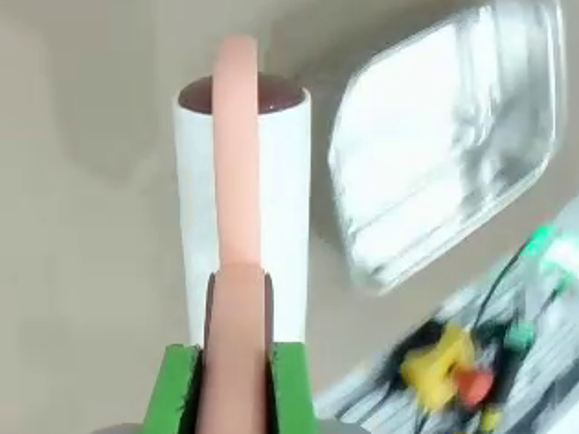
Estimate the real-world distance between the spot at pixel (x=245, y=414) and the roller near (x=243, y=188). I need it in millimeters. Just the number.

65

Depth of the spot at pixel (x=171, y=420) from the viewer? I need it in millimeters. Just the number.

120

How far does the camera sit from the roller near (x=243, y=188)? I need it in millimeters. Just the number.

174

